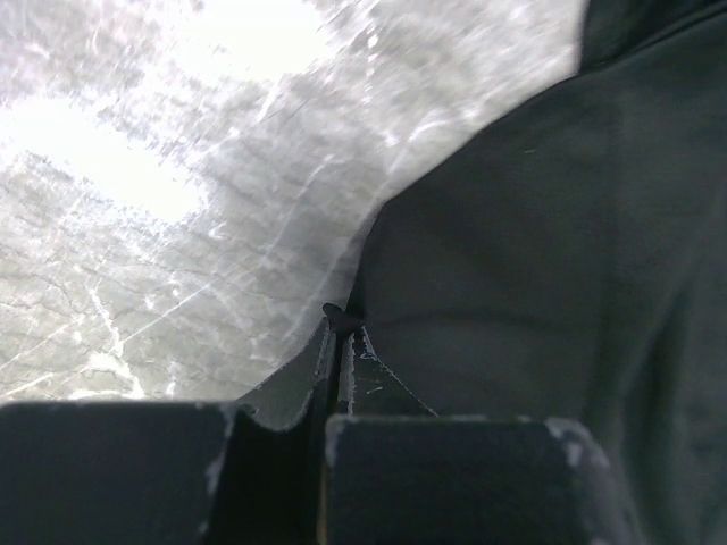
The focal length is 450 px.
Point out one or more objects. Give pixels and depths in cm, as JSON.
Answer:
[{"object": "black t-shirt", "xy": [545, 262], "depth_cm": 18.4}]

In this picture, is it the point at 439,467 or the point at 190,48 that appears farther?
the point at 190,48

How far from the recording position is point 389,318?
0.18 meters

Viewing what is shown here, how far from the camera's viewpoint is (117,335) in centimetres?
15.4

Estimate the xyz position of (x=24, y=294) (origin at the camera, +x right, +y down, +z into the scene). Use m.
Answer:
(-0.110, 0.006, 0.143)

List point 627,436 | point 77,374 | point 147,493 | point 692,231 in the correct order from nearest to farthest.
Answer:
point 147,493 → point 77,374 → point 692,231 → point 627,436

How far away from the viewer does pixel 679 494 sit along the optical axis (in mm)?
237

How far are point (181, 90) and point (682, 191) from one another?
0.20m

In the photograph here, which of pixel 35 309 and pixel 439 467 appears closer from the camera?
pixel 439 467

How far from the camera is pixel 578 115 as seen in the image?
16.4 centimetres

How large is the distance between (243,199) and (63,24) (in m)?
0.07

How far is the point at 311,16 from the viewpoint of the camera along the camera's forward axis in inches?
5.23

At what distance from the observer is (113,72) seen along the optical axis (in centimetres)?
12.7

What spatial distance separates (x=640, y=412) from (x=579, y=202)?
118mm

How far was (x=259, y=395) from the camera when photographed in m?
0.08

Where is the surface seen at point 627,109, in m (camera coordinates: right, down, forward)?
(0.101, -0.063, 0.167)

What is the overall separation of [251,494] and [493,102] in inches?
5.86

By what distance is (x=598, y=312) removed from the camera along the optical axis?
19.8 cm
